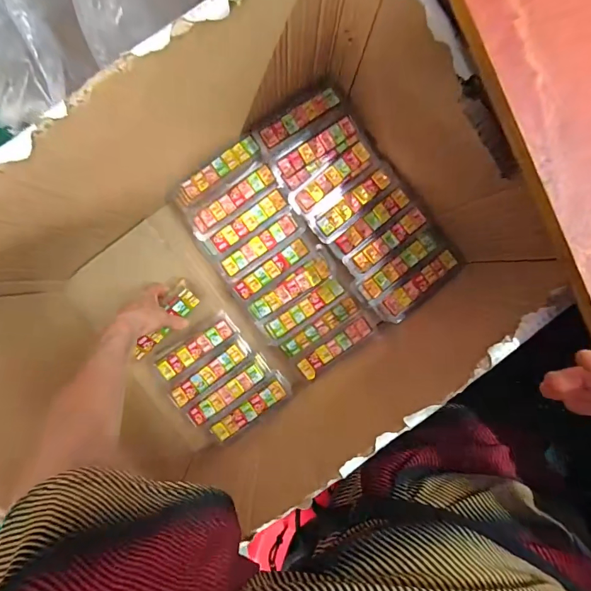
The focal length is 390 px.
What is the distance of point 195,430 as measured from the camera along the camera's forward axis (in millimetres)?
661

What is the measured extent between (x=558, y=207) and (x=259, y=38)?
30.9 centimetres

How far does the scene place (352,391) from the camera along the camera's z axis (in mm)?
491

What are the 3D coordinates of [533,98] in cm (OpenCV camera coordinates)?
(15.1, -12.5, 24.5)

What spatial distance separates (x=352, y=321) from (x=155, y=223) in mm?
342

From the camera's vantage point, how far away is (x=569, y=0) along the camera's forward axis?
9.50 inches

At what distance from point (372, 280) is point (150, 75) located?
1.221 ft

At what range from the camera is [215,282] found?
23.94 inches

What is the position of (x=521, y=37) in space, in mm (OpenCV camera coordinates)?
(142, -162, 242)

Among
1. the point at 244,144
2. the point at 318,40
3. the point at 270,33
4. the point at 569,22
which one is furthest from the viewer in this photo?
the point at 244,144

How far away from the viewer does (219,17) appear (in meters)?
0.300

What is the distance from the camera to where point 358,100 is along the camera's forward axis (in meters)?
0.527

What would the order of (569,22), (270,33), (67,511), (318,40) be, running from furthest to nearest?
(318,40)
(270,33)
(569,22)
(67,511)

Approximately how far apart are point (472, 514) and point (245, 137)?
20.36 inches

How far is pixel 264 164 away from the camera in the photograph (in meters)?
0.546

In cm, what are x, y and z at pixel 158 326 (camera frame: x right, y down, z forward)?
(-17.4, 3.9, 48.9)

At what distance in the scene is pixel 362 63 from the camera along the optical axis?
0.458 m

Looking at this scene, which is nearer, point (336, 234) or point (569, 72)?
point (569, 72)

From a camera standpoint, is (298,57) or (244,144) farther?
(244,144)

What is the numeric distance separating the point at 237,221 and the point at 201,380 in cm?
23.8

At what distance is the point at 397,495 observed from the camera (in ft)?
1.107

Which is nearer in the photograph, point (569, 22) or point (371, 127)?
point (569, 22)

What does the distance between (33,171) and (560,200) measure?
40.1cm
